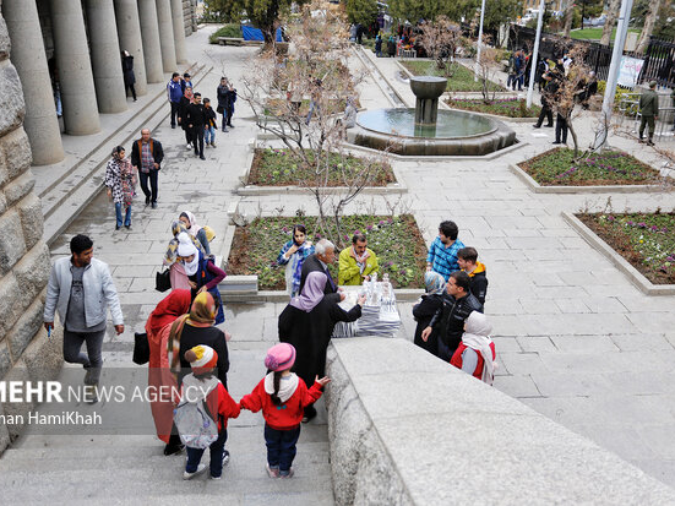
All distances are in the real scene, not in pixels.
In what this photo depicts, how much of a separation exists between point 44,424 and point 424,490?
4341mm

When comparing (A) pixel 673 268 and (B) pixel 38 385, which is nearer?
(B) pixel 38 385

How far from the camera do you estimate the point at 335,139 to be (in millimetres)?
9845

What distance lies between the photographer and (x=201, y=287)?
23.2 ft

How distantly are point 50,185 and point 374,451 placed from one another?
1091 centimetres

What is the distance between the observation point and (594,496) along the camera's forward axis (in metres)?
2.90

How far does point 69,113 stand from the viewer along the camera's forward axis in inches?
628

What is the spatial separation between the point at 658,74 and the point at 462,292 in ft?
69.9

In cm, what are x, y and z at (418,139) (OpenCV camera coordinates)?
(220, -311, 1653)

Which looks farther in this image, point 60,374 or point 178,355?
point 60,374

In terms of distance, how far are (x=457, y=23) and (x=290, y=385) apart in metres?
33.2

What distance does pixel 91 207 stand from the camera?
12280 mm

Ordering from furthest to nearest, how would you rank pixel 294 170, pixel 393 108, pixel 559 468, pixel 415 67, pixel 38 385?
pixel 415 67
pixel 393 108
pixel 294 170
pixel 38 385
pixel 559 468

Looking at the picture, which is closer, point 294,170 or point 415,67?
point 294,170

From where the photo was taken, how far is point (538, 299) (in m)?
8.86

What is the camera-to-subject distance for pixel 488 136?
1698 cm

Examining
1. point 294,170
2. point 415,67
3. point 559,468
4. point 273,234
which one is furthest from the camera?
point 415,67

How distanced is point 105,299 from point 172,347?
170 centimetres

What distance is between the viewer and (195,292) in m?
6.93

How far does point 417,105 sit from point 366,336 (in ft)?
44.5

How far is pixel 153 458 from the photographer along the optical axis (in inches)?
200

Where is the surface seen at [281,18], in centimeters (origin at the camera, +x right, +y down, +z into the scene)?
(-293, -1214, 3132)

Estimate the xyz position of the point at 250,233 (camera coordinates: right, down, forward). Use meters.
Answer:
(-1.56, -0.35, 10.82)
